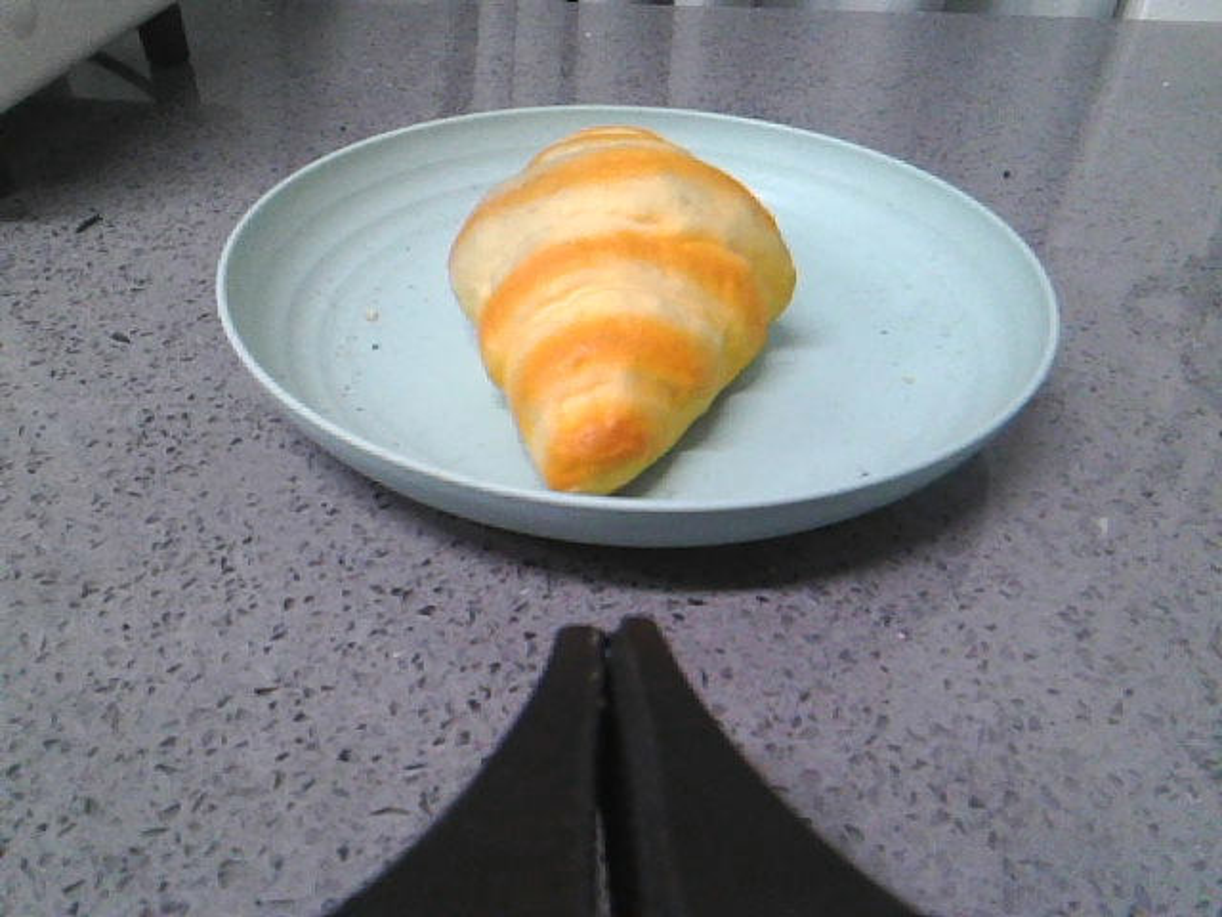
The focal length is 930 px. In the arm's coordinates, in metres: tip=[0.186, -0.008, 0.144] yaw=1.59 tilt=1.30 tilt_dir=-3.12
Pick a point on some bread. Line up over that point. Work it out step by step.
Bread: at (621, 295)
Going straight down, the gripper lands at: (626, 848)
Gap right in the image ≈ 0.002 m
Gap up in the image ≈ 0.100 m
Image right, in the arm's axes = (cos(yaw), sin(yaw)) = (cos(1.59), sin(1.59)) = (-0.019, 1.000)
Image up, in the arm's axes = (-sin(yaw), cos(yaw)) = (-1.000, -0.019)
Move = gap right × image right + gap up × image up = 0.002 × (-0.019, 1.000) + 0.100 × (-1.000, -0.019) = (-0.100, 0.000) m
Goal = tip + move = (0.186, -0.008) + (-0.100, 0.000) = (0.086, -0.008) m
Length of the move = √((-0.100)² + 0.000²) = 0.100 m
Lined up before the move (within 0.02 m)? 0.100 ≥ 0.02, so no
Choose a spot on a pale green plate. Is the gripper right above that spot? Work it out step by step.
Pale green plate: at (917, 409)
Going straight down, the gripper lands at: (626, 848)
Gap right in the image ≈ 0.071 m
Gap up in the image ≈ 0.106 m
Image right, in the arm's axes = (cos(yaw), sin(yaw)) = (cos(1.59), sin(1.59)) = (-0.019, 1.000)
Image up, in the arm's axes = (-sin(yaw), cos(yaw)) = (-1.000, -0.019)
Move = gap right × image right + gap up × image up = 0.071 × (-0.019, 1.000) + 0.106 × (-1.000, -0.019) = (-0.107, 0.069) m
Goal = tip + move = (0.186, -0.008) + (-0.107, 0.069) = (0.079, 0.061) m
Length of the move = √((-0.107)² + 0.069²) = 0.127 m
Lined up (within 0.02 m)? 0.127 ≥ 0.02, so no
